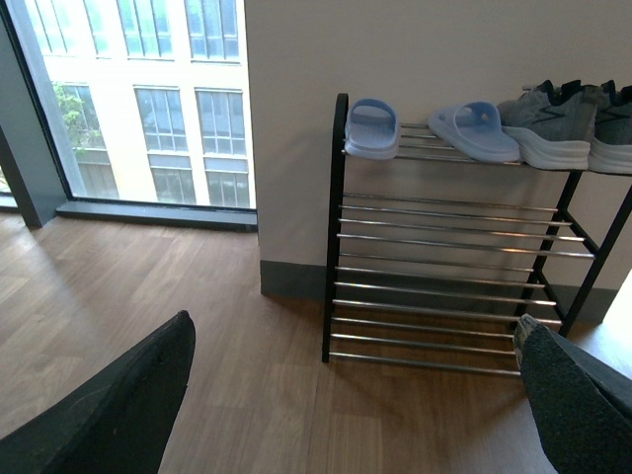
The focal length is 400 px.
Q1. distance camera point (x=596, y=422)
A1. 7.3 cm

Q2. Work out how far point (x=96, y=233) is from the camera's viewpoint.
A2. 135.8 cm

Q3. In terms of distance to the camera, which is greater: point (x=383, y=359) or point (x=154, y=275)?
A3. point (x=154, y=275)

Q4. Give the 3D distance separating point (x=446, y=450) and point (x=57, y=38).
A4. 168.5 cm

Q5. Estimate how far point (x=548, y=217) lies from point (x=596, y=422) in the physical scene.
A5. 93.5 cm

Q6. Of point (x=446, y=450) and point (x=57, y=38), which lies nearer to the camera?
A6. point (x=446, y=450)

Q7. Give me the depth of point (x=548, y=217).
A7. 87.5 cm

